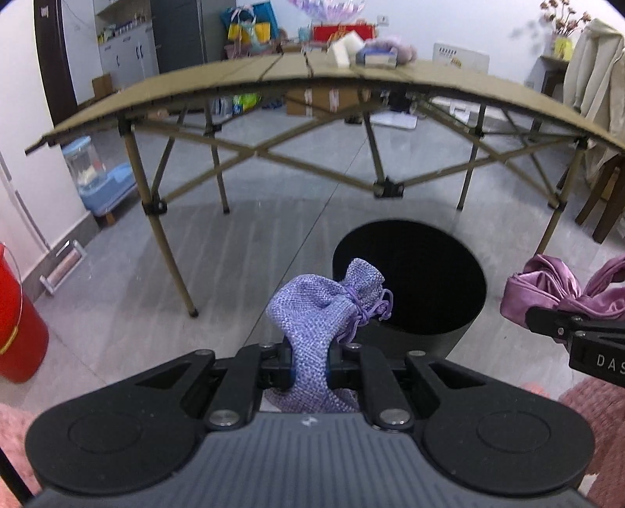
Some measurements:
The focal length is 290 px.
**From the camera, how far is pixel (334, 213)?**
about 94.1 centimeters

**what depth is pixel (332, 237) at**
about 85.7 centimeters

**Measure how far pixel (320, 313) and pixel (280, 260) are from each other.**
about 65.8 centimeters

**What distance separates pixel (315, 117) from the camera?**
about 175.1 centimeters

**how much behind pixel (320, 313) is pixel (94, 214)**
about 75.8 centimeters

**Distance of pixel (138, 362) from the lens?**
about 55.8 centimeters

**What's the 3D distance pixel (138, 362) to pixel (334, 213)?**
about 72.3 centimeters

